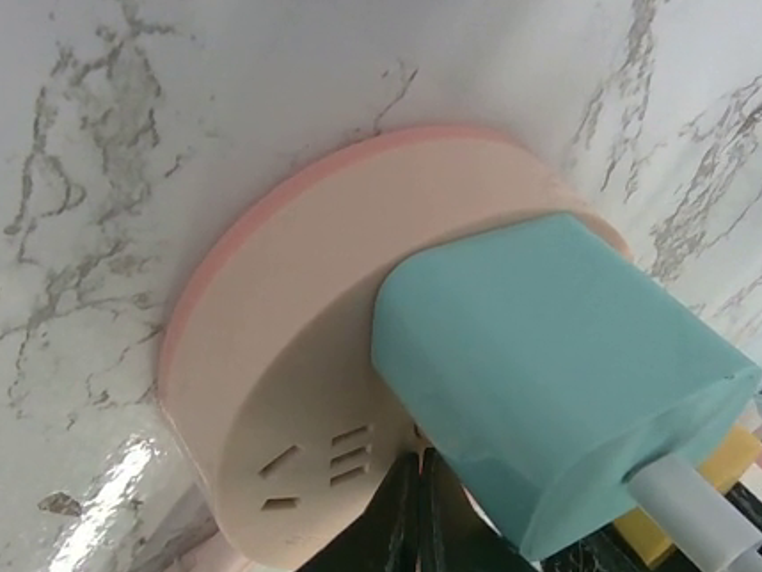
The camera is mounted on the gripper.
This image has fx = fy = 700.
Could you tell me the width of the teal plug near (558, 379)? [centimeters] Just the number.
4.2
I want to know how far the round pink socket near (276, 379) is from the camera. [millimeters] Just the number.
114
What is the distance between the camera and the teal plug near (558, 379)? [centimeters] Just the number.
9.5
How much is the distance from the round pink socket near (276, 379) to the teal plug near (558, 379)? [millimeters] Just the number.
46
